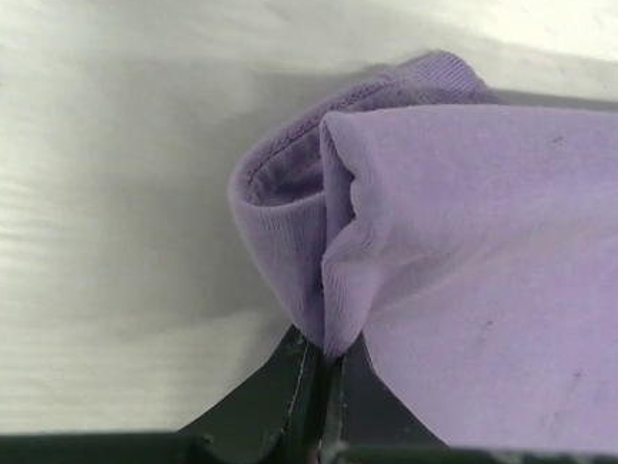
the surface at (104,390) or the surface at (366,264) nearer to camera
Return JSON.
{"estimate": "surface at (366,264)"}
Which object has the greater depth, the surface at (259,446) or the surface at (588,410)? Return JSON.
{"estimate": "surface at (588,410)"}
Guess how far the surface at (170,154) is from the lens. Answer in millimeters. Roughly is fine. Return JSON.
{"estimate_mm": 135}
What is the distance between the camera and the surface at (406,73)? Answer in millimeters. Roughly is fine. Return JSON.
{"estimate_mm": 139}
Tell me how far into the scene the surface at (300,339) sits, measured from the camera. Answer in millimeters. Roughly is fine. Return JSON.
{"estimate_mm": 125}
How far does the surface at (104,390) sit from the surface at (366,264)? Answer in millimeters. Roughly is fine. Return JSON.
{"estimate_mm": 82}
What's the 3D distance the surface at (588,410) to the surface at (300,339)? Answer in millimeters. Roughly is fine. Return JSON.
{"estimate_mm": 138}
